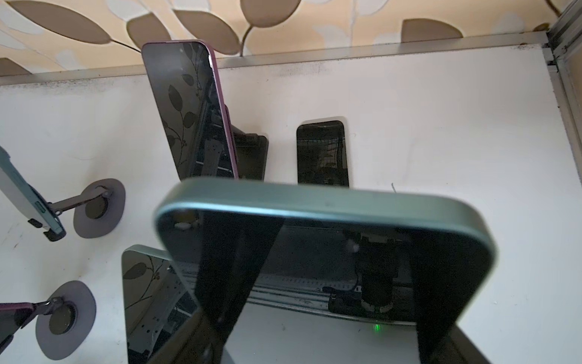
Distance of the surface at <75, 67> from the lens? Answer in cm. A rough figure will do.
Answer:
~53 cm.
Distance of the surface at <464, 160> from the lens? Answer in cm. A rough figure will do.
Answer:
~31 cm.
Distance of the surface at <373, 15> from the lens? Answer in cm. A rough figure will do.
Answer:
~35 cm.
Distance of the surface at <526, 291> from the lens? Answer in cm. A rough figure will do.
Answer:
~26 cm.
Distance of the surface at <565, 341> from the lens? Answer in cm. A rough figure will do.
Answer:
~24 cm.
Distance of the surface at <173, 65> from the lens? Answer in cm. A rough figure will do.
Answer:
~25 cm.
